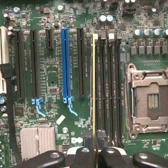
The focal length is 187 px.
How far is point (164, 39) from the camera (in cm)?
25.0
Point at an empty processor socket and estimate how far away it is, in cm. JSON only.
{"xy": [153, 100], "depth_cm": 25.0}
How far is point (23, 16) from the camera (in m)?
0.247
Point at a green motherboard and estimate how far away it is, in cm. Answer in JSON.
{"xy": [48, 114], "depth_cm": 25.1}
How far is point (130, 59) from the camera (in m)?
0.250
